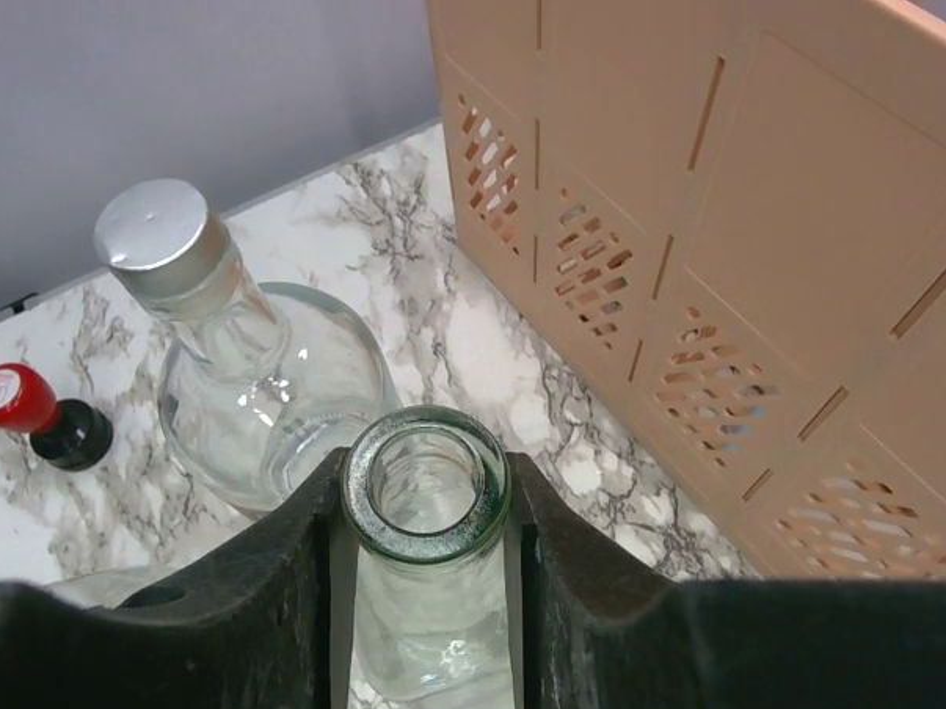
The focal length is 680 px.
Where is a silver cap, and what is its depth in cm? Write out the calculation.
Position in the image: (160, 234)
Endpoints: (120, 195), (202, 282)
Size in the image = √((202 − 120)² + (282 − 195)²) = 120 px
Actual size ≈ 3.4 cm
Depth = focal length × actual size / size in the image = 680 × 3.4 / 120 = 19.3 cm
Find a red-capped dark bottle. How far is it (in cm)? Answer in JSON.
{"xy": [11, 399], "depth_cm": 35.2}
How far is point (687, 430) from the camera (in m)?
0.33
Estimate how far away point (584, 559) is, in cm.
8.7
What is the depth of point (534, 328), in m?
0.43
